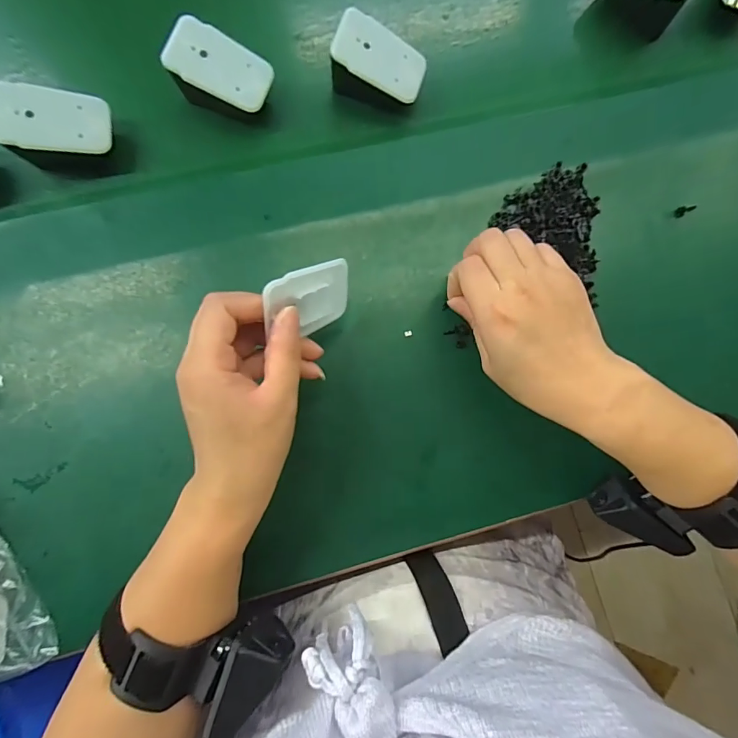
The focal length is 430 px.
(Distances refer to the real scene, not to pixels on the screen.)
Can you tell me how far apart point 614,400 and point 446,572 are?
173mm

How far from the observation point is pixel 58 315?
29.5 centimetres

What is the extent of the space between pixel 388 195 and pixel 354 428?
6.98 inches

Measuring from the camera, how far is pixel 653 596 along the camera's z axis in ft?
3.022

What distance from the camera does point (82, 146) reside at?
290mm

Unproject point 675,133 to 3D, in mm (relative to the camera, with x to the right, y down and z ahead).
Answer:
(245, -188, 345)

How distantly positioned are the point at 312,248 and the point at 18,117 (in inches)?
7.95

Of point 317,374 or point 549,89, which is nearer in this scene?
point 317,374

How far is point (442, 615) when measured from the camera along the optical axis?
0.294 metres

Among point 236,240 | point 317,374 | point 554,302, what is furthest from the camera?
point 236,240

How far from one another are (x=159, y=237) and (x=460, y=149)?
0.779 feet

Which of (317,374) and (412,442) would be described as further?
(412,442)

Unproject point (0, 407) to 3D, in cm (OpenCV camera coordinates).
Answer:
(-24.7, 2.6, 28.9)

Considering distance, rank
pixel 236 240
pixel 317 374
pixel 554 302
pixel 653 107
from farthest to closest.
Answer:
pixel 653 107
pixel 236 240
pixel 317 374
pixel 554 302

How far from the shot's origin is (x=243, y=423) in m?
0.216

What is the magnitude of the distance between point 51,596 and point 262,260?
260 mm

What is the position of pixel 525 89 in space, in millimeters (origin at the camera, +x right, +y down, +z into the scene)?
(127, -227, 351)

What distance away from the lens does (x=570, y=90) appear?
1.141ft

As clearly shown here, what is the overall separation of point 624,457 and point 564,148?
245mm

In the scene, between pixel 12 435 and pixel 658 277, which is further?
pixel 658 277

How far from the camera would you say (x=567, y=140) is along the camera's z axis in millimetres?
344

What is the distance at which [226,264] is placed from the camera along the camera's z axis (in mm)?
309

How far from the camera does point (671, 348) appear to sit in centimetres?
35.8
